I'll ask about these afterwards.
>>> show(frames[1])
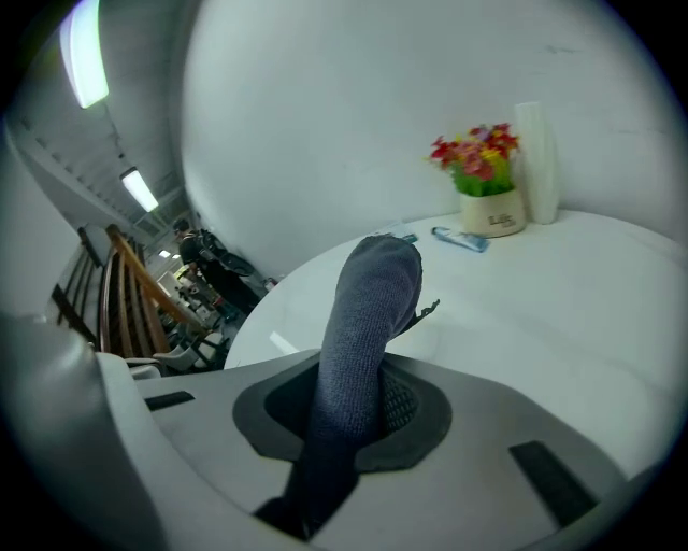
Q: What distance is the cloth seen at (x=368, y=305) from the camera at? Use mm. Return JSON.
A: {"estimate_mm": 87}
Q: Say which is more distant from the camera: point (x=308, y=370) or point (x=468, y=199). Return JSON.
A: {"estimate": "point (x=468, y=199)"}
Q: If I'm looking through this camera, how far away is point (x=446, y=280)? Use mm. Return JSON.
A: {"estimate_mm": 231}
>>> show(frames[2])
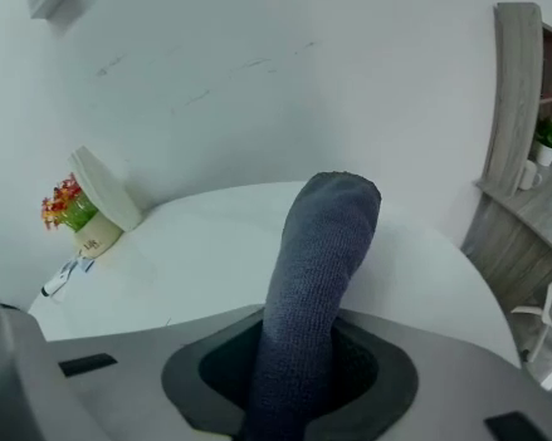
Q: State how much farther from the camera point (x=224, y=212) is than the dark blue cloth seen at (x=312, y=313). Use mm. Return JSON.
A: {"estimate_mm": 219}
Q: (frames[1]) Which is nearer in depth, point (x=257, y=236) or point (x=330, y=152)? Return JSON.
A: {"estimate": "point (x=330, y=152)"}
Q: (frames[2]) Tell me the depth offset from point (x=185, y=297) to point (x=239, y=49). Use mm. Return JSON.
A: {"estimate_mm": 67}
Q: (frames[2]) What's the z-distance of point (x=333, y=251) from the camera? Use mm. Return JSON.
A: {"estimate_mm": 89}
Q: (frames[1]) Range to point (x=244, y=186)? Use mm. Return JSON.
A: {"estimate_mm": 819}
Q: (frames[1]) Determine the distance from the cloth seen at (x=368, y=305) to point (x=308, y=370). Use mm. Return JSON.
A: {"estimate_mm": 47}
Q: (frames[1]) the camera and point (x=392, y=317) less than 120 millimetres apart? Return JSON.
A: {"estimate": true}
